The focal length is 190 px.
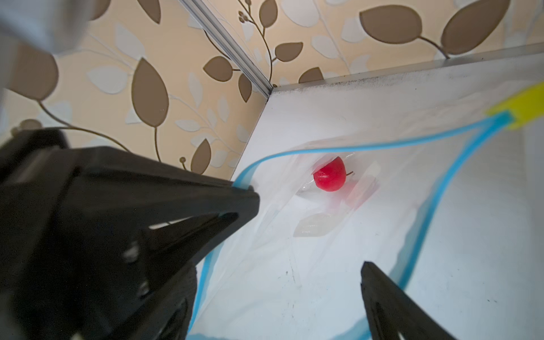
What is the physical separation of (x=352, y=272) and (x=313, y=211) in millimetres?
120

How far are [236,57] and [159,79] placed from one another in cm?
24.4

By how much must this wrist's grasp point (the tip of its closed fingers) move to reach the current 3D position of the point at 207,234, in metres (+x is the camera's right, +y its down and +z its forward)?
(-0.039, -0.014, 0.013)

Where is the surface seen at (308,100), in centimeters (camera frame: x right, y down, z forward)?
(8.5, -17.0, 53.6)

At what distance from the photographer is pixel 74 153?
0.075 metres

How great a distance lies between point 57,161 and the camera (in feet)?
0.229

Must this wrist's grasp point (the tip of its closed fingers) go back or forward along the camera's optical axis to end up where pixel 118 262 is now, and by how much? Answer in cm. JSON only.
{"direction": "back", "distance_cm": 2.6}

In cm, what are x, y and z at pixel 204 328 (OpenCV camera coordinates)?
(-17.0, 34.8, 43.3)

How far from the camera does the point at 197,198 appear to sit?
85 millimetres

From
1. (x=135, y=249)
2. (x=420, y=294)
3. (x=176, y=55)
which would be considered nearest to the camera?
(x=135, y=249)

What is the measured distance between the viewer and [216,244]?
109mm

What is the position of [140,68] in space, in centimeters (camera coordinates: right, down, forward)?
(-34.0, -22.2, 46.8)

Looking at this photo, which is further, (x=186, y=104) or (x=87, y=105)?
(x=186, y=104)

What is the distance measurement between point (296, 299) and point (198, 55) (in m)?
0.627

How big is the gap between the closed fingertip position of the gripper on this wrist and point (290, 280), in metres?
0.304

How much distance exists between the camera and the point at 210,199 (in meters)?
0.091

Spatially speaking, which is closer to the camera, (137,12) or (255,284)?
(255,284)

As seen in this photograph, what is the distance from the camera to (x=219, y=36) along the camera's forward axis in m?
0.568

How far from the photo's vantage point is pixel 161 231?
0.360ft

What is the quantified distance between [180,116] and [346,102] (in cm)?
45.2

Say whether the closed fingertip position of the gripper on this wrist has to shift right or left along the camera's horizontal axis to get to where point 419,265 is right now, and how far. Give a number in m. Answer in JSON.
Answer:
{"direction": "right", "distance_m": 0.192}

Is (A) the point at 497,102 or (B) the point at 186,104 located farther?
(B) the point at 186,104

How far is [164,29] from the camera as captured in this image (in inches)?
19.22

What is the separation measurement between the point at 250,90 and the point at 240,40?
15.5 centimetres

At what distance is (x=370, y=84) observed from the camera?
0.432m

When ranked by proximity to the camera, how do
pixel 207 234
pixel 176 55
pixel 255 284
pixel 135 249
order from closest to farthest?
pixel 135 249, pixel 207 234, pixel 255 284, pixel 176 55

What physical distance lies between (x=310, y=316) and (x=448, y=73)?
0.462 metres
